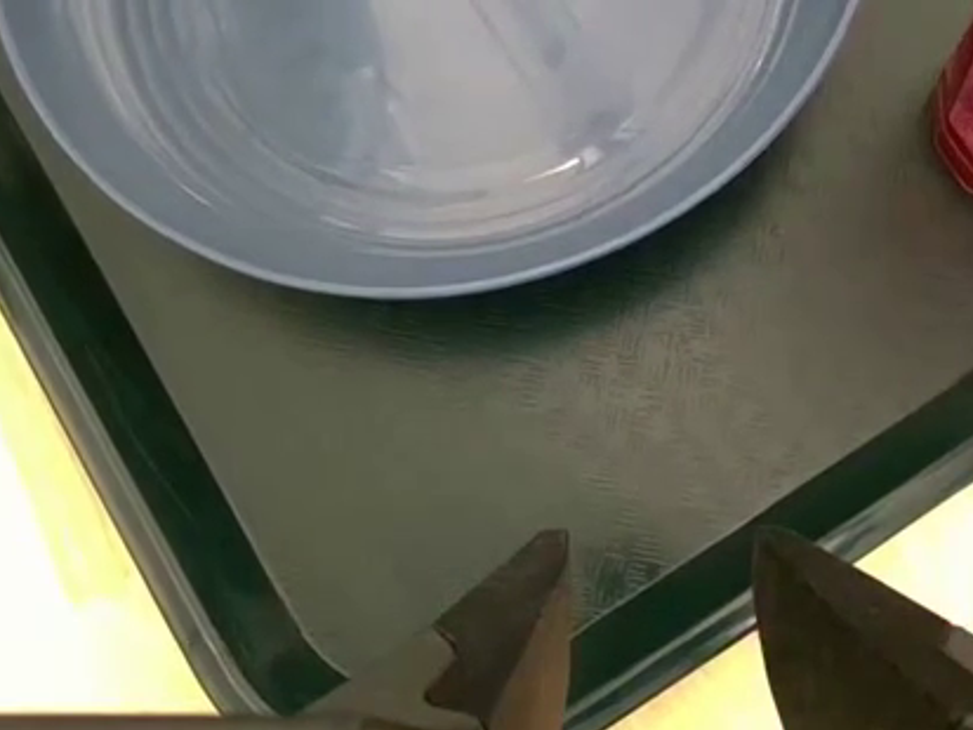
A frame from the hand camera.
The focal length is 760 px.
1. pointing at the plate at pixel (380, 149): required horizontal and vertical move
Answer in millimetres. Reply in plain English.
The sideways and vertical offset from the gripper's axis to the plate is 69 mm left and 54 mm up.
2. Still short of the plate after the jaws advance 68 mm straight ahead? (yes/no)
yes
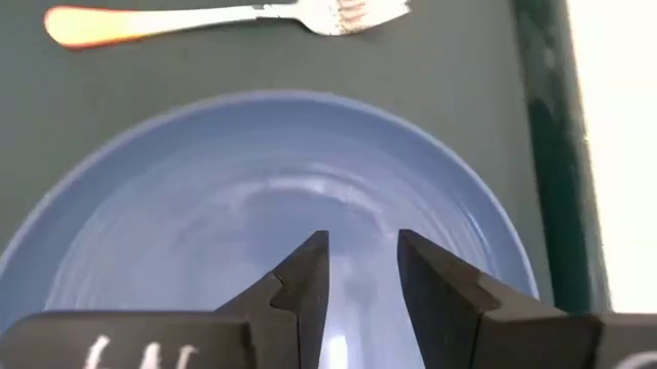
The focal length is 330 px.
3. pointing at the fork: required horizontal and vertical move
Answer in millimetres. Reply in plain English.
The sideways and vertical offset from the gripper's axis to the fork is 128 mm left and 72 mm up.
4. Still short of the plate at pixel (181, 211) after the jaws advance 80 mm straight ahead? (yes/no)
no
